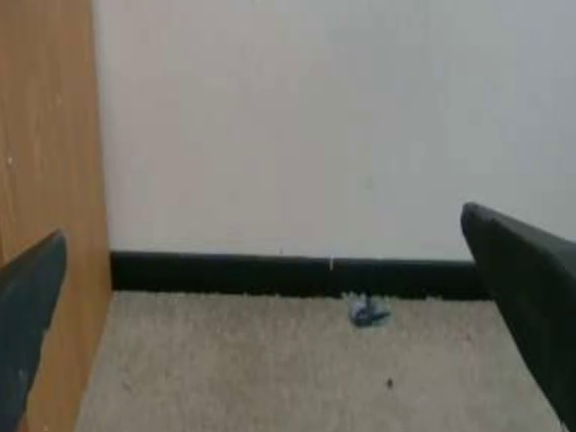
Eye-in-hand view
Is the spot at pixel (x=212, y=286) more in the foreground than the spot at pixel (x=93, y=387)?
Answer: No
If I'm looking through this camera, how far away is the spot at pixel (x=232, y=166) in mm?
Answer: 729 millimetres
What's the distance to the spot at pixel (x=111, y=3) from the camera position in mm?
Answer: 626 millimetres
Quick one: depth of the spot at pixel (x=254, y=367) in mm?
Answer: 682 millimetres
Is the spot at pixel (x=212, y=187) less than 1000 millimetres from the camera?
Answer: Yes
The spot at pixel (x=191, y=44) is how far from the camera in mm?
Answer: 659 millimetres
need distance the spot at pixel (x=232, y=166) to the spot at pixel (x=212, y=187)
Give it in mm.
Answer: 40 millimetres
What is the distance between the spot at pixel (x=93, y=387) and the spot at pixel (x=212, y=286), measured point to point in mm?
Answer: 223 millimetres
